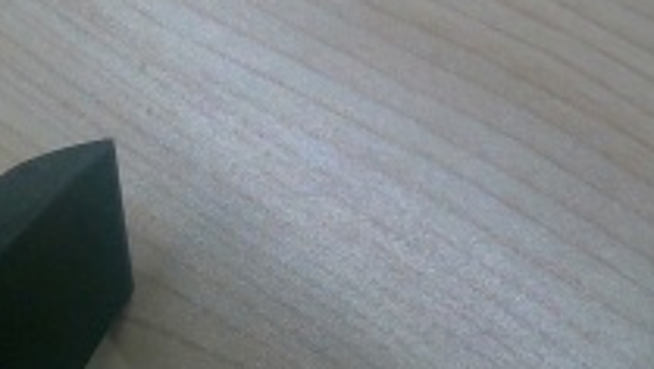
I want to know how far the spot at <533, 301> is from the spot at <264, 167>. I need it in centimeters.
5.6 centimeters or so.
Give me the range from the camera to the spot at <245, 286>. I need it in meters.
0.126 meters.
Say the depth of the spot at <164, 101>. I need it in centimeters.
Depth: 14.3 centimeters.
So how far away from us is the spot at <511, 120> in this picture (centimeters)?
Roughly 13.1 centimeters from the viewpoint.
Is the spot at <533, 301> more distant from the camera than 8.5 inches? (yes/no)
No.
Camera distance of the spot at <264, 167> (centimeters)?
It's roughly 13.5 centimeters from the lens.
